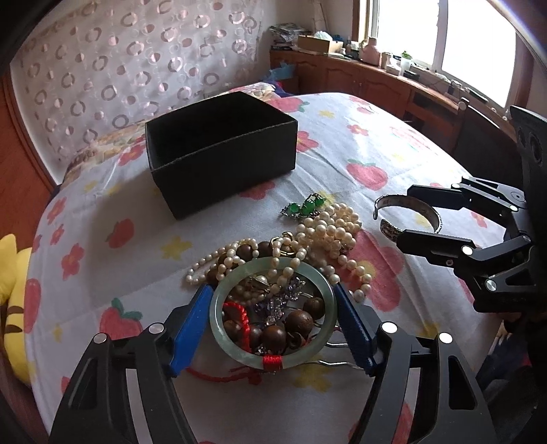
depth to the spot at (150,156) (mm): 140
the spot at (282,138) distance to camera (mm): 167
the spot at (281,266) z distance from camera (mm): 125
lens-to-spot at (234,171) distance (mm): 168
